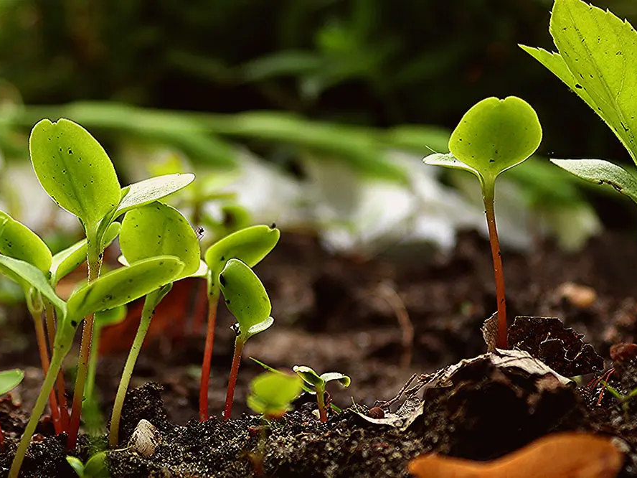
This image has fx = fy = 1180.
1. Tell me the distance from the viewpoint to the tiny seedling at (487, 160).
0.219 m.
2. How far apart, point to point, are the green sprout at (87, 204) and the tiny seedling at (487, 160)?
0.075 m.
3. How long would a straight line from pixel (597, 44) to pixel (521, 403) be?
0.066 m.
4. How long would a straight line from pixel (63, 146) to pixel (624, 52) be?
0.103 m.
